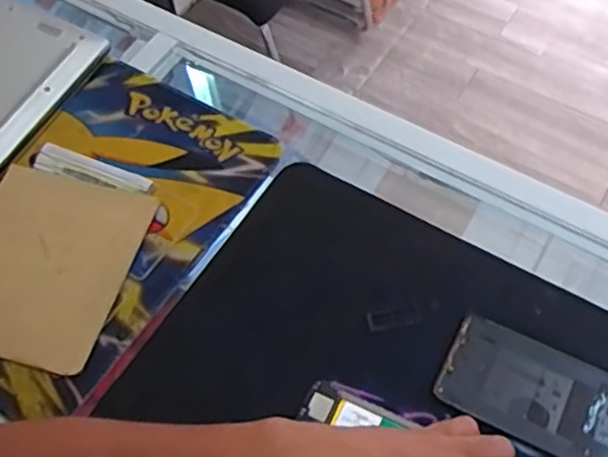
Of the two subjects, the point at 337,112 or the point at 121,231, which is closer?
the point at 121,231

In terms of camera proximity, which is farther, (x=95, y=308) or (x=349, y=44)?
(x=349, y=44)

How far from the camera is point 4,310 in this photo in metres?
0.523

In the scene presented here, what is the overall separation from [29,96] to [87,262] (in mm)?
180

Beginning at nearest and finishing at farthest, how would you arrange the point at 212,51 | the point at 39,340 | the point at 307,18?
the point at 39,340 → the point at 212,51 → the point at 307,18

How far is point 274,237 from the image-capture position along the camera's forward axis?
538 mm

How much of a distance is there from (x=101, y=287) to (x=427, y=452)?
0.916 ft

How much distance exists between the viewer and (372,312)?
50.2 cm

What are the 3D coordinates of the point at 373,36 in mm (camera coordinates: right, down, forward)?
(202, -559, 1976)

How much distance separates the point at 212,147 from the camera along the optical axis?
59.1cm

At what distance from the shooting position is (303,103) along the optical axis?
0.625 meters

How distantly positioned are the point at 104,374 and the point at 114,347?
0.068 ft

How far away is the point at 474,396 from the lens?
46.4 cm

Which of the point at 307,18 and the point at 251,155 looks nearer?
the point at 251,155

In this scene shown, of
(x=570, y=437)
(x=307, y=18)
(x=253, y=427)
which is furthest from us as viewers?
(x=307, y=18)

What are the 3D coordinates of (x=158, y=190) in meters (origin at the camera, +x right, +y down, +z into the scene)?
(-0.122, -0.032, 0.572)

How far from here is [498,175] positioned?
567mm

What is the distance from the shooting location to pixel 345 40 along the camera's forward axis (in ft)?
6.554

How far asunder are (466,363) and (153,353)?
0.228 m

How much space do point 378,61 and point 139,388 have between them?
5.317ft

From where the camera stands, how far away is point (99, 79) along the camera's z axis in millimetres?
640

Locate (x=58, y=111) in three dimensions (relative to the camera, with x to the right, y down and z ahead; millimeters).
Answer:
(-221, -105, 620)

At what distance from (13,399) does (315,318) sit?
0.225 metres
